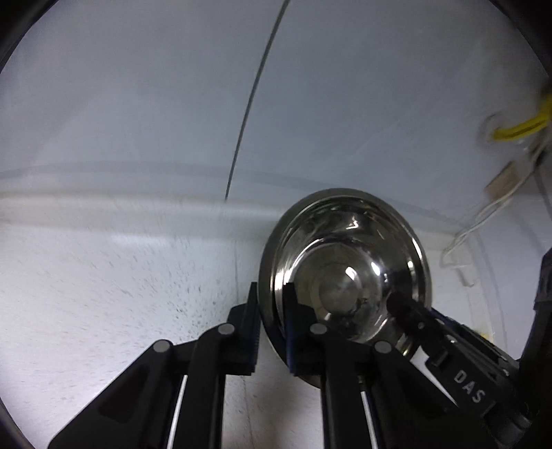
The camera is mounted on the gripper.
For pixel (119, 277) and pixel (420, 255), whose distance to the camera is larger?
Pixel (119, 277)

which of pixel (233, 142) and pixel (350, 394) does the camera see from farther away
Pixel (233, 142)

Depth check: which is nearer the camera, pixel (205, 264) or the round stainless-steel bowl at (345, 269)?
The round stainless-steel bowl at (345, 269)

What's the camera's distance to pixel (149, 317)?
About 0.160 m

